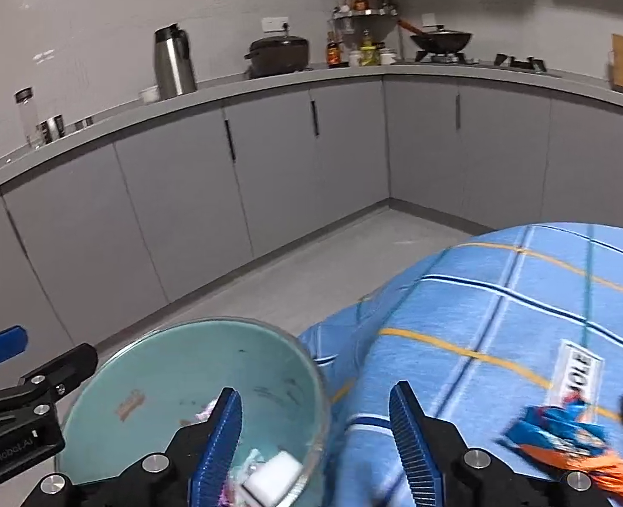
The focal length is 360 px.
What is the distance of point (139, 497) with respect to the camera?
0.057 m

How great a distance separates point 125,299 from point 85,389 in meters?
1.008

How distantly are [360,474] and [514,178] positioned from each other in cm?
146.1

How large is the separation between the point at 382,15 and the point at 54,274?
2.176 m

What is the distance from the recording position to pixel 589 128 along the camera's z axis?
0.951 metres

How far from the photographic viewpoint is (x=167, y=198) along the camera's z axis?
114.7 centimetres

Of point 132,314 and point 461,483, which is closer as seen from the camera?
point 461,483

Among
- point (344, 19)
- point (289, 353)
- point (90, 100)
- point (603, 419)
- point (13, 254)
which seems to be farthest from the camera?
point (344, 19)

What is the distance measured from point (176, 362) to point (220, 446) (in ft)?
0.869

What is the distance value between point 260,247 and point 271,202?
0.186 m

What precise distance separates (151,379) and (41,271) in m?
0.916

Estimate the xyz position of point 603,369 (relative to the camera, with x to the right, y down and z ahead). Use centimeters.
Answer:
(21.1, 7.4, 18.8)

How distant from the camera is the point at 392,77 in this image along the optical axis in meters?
1.554

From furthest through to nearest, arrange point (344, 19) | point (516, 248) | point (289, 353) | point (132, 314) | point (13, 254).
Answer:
point (344, 19), point (132, 314), point (13, 254), point (516, 248), point (289, 353)

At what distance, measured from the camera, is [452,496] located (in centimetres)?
6.1

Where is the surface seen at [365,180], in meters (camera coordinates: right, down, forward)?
(0.263, -0.360, 1.746)

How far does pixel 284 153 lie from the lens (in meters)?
1.400

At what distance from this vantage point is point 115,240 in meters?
1.066

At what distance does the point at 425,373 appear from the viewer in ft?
0.692

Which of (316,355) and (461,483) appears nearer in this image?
(461,483)

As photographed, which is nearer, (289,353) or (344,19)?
(289,353)

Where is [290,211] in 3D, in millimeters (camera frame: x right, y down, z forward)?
(-87, -176, 1522)

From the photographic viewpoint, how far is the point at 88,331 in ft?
3.532
